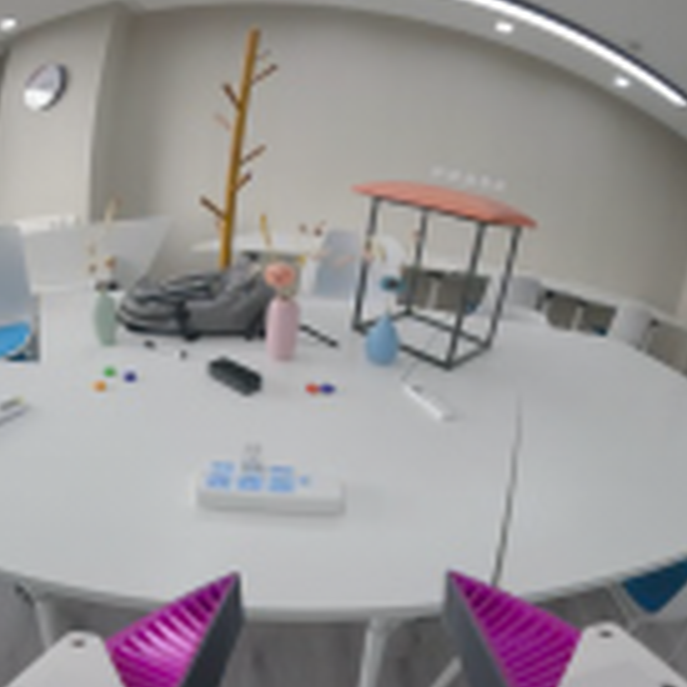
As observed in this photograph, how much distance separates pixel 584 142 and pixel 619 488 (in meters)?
3.765

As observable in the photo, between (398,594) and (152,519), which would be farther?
(152,519)

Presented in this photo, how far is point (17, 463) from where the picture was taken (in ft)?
1.822

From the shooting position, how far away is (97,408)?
724mm

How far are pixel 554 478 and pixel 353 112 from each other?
3.162 meters

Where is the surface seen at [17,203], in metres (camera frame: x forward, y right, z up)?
(2.553, -2.502, 1.229)

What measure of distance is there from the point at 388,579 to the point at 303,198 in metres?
3.206

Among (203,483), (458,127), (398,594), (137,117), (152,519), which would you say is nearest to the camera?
(398,594)

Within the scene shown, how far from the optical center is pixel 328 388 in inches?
34.06

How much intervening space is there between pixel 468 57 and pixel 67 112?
3066 mm

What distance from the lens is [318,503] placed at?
55.8 centimetres

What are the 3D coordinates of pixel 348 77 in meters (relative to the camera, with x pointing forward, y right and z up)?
(2.939, 0.034, 2.087)

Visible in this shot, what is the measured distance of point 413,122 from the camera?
313.7 cm

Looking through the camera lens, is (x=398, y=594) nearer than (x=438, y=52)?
Yes

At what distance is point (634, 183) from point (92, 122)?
15.406 ft

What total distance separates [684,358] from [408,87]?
3.776m

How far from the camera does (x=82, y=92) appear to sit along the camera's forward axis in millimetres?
2308

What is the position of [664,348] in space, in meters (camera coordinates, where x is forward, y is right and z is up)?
(3.964, 3.591, 0.108)

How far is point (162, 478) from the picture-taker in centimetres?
58.2

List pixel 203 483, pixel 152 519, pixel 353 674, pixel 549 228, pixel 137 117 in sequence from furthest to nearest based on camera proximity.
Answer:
pixel 549 228, pixel 137 117, pixel 353 674, pixel 203 483, pixel 152 519

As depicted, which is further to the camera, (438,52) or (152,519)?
(438,52)

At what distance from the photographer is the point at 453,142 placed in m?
3.227

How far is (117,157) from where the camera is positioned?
9.591ft
